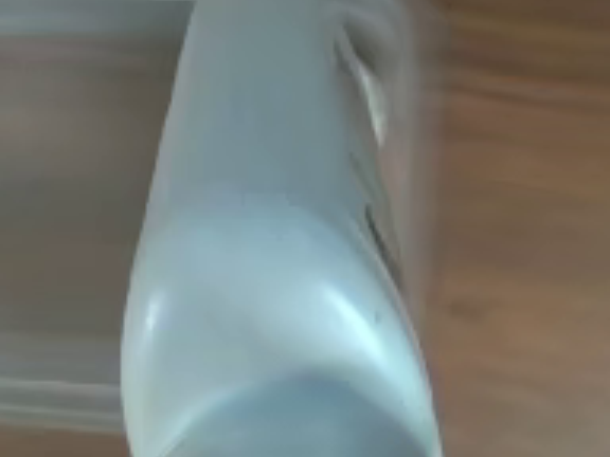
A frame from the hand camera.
Measured in 3D, the distance from pixel x=11, y=347 to pixel x=582, y=347 is 21.2 cm.
The distance between the lens and pixel x=582, y=347 is 37.4 cm.
From pixel x=49, y=214 to pixel x=68, y=239 it is 1.2 cm.
The straight-line distance between pixel x=595, y=284 and pixel x=96, y=182 is 18.5 cm.
